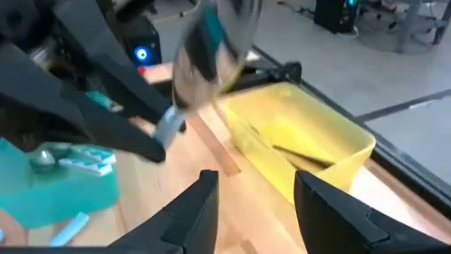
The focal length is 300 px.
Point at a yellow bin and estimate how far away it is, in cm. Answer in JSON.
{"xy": [292, 136], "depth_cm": 48.1}
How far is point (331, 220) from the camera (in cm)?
7.8
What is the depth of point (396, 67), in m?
2.643
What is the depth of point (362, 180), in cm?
40.5
